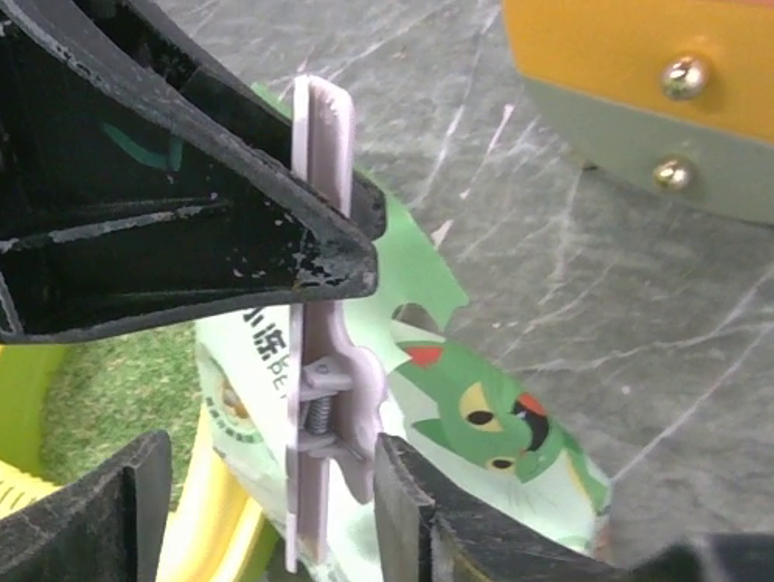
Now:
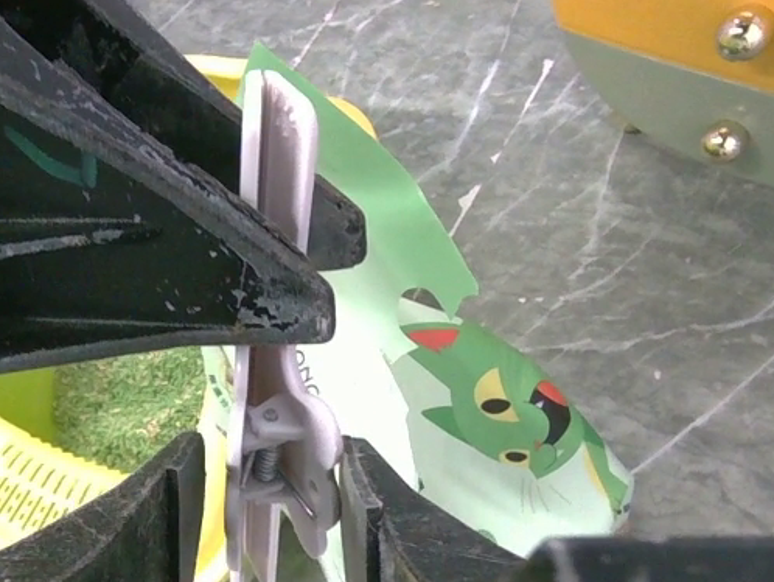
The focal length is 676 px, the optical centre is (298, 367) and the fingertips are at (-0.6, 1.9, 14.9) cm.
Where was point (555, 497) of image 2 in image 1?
[541, 500]
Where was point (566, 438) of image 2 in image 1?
[547, 445]
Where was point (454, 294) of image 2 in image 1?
[444, 307]
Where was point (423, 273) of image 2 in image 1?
[415, 287]
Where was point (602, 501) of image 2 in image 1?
[584, 504]
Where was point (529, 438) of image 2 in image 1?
[513, 446]
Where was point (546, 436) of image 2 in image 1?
[528, 444]
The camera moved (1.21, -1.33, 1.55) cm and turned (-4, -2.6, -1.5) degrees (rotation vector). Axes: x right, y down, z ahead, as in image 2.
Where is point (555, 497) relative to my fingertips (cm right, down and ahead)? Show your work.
Same point in image 1: (541, 500)
Lens distortion: small
Corrected for the turn = (541, 500) rotated by (4, 2.6, 1.5) degrees = (570, 460)
Disparity in y = 460 - 497 = -37 px
Pixels from centre = 460 - 367 = 93 px
Depth = (focal length × move down - pixels from centre × move ahead) / disparity = (676 × (-1.33) - 93 × 1.55) / (-37) = (-899.08 - 144.15) / (-37) = -1043.23 / (-37) = 28.2 cm
Right of the camera = (x - centre x) × depth / focal length = (555 - 298) × 28.2 / 676 = 10.7 cm
Down from the camera = (y - centre y) × depth / focal length = (497 - 367) × 28.2 / 676 = 5.4 cm
From the fingertips = (right, down, depth) - fingertips = (10.7, 5.4, 28.2) - (-0.6, 1.9, 14.9) = (11.3, 3.5, 13.3) cm
Would the fingertips close on that exact spot? no
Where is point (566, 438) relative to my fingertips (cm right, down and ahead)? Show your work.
Same point in image 1: (547, 445)
Lens distortion: small
Corrected for the turn = (547, 445) rotated by (4, 2.6, 1.5) degrees = (579, 405)
Disparity in y = 405 - 438 = -33 px
Pixels from centre = 405 - 367 = 38 px
Depth = (focal length × move down - pixels from centre × move ahead) / disparity = (676 × (-1.33) - 38 × 1.55) / (-33) = (-899.08 - 58.9) / (-33) = -957.98 / (-33) = 29.0 cm
Right of the camera = (x - centre x) × depth / focal length = (566 - 298) × 29.0 / 676 = 11.5 cm
Down from the camera = (y - centre y) × depth / focal length = (438 - 367) × 29.0 / 676 = 3.0 cm
From the fingertips = (right, down, depth) - fingertips = (11.5, 3.0, 29.0) - (-0.6, 1.9, 14.9) = (12.1, 1.1, 14.1) cm
Would the fingertips close on that exact spot? no
